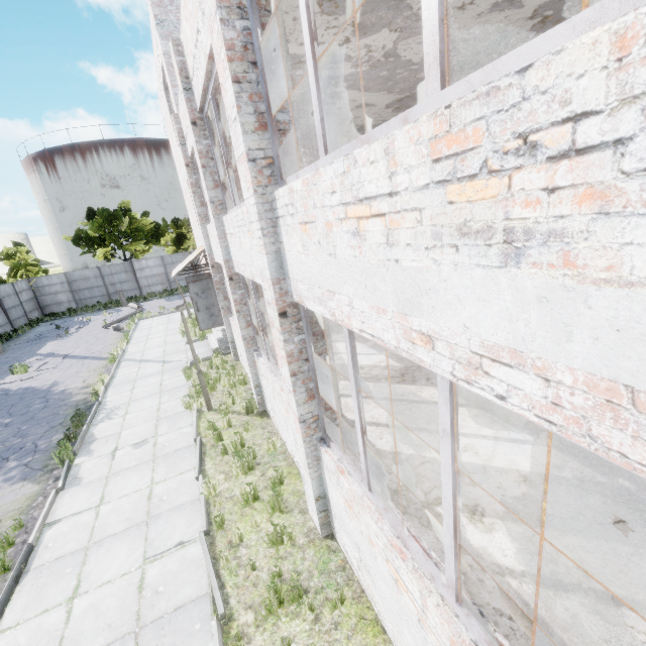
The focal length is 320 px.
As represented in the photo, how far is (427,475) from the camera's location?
15.8 feet

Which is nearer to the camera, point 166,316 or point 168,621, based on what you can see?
point 168,621

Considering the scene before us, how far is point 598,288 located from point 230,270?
7.94m

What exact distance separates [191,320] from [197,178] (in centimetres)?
1031

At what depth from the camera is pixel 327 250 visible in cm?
279

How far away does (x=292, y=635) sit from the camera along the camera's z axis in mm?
4188

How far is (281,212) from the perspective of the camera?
12.0 ft

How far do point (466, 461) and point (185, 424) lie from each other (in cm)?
763

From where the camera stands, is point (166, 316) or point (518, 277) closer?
point (518, 277)

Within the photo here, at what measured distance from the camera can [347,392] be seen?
739 centimetres

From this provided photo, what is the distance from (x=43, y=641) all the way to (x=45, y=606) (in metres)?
0.60

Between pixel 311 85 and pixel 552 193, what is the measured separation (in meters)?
2.24

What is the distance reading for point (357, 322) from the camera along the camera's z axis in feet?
8.55

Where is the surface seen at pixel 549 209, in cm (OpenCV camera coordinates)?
(76, -38, 109)

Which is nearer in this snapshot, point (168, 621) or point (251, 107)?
point (251, 107)

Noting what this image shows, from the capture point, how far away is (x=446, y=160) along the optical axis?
4.65 ft

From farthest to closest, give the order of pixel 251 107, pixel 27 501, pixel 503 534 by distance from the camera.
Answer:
1. pixel 27 501
2. pixel 503 534
3. pixel 251 107

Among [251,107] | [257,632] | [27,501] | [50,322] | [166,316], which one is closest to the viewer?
[251,107]

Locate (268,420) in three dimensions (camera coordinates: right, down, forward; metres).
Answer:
(-1.49, 2.69, 8.91)

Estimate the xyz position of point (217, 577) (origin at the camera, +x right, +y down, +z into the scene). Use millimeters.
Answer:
(-1643, 3970, 5031)

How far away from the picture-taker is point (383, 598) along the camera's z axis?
3855mm

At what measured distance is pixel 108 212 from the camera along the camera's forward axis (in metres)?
31.5

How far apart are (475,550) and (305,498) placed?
11.1 feet
